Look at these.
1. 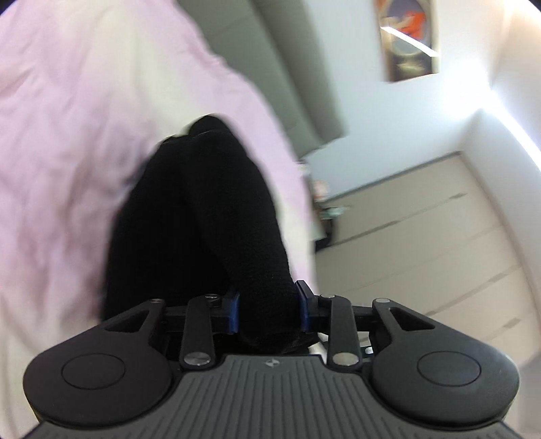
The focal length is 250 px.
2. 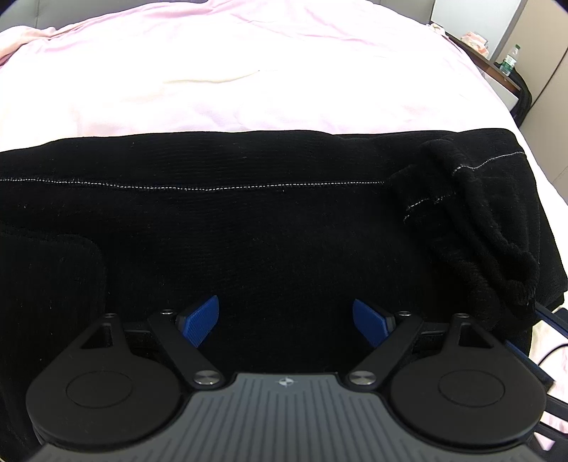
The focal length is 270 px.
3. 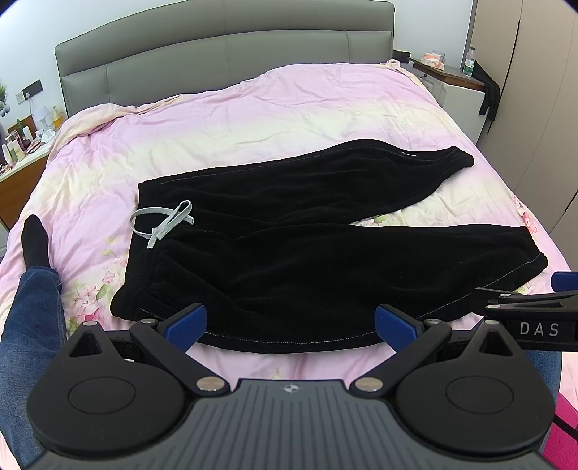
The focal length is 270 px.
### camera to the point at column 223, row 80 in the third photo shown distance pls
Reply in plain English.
About 107.0 cm.

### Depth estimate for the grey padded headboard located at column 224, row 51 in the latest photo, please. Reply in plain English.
Somewhere near 99.6 cm.

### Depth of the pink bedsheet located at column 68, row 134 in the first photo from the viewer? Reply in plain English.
The camera is 17.3 cm from the pink bedsheet located at column 68, row 134 in the first photo.

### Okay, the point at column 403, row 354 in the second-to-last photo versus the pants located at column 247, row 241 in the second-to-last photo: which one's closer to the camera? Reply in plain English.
The point at column 403, row 354 in the second-to-last photo is nearer.

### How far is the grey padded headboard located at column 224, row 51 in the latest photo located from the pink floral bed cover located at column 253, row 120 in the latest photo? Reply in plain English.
About 54.8 cm.

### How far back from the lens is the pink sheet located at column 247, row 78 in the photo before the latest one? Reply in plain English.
Approximately 26.2 cm.

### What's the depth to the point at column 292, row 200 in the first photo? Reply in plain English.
About 96.3 cm.

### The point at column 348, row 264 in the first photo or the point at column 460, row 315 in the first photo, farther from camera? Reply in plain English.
the point at column 348, row 264 in the first photo

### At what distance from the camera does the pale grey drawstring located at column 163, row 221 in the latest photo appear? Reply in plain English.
Its depth is about 48.4 cm.

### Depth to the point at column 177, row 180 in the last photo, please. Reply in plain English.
Looks like 57.0 cm.

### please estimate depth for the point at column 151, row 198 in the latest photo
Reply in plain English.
51.5 cm.

